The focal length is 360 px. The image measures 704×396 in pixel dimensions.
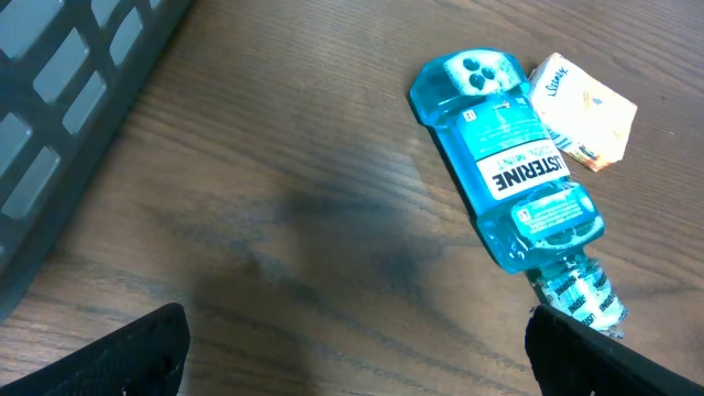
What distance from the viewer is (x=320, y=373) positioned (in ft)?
0.568

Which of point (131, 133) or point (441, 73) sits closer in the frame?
point (131, 133)

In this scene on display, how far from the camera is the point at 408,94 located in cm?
24.4

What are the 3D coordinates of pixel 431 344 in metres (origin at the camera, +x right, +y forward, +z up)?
(0.041, 0.189, -0.078)

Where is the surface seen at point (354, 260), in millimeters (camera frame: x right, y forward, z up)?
(0, 196, -34)

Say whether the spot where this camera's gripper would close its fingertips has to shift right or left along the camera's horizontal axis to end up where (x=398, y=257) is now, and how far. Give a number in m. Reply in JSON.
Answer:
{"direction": "right", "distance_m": 0.026}

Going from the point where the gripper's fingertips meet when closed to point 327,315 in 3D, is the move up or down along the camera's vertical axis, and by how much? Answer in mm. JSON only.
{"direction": "down", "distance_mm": 26}

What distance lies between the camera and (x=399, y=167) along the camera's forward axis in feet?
0.729

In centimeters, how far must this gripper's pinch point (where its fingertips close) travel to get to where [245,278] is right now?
10.2

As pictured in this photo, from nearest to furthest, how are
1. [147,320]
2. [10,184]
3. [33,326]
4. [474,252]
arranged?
[147,320] → [10,184] → [33,326] → [474,252]

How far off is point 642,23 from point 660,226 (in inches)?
8.22

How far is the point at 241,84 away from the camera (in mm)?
219

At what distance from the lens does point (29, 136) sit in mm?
124

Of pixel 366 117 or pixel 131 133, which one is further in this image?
pixel 366 117

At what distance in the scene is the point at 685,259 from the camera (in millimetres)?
245

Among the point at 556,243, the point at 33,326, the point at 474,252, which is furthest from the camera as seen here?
the point at 474,252

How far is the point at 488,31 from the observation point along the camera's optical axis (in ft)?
0.932

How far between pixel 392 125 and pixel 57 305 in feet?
0.652

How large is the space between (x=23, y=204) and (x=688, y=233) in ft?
1.262

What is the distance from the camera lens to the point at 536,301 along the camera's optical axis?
0.692 ft

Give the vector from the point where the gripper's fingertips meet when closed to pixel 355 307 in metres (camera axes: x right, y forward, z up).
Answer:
(0.001, 0.092, -0.023)

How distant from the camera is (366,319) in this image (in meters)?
0.187

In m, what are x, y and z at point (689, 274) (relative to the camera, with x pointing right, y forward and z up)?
(0.227, 0.241, -0.052)

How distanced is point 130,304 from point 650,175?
1.146ft

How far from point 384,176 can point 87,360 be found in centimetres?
17.2

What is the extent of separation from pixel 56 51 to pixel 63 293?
4.20 inches

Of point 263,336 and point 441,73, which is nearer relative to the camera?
point 263,336
